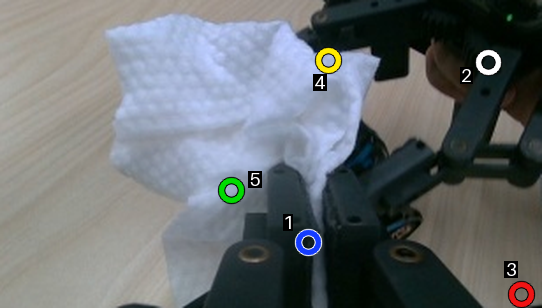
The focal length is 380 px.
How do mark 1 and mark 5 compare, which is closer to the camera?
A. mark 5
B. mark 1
B
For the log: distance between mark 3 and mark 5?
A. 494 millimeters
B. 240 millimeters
B
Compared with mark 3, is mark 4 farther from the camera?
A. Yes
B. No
B
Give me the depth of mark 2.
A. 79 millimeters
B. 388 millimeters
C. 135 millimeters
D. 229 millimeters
C
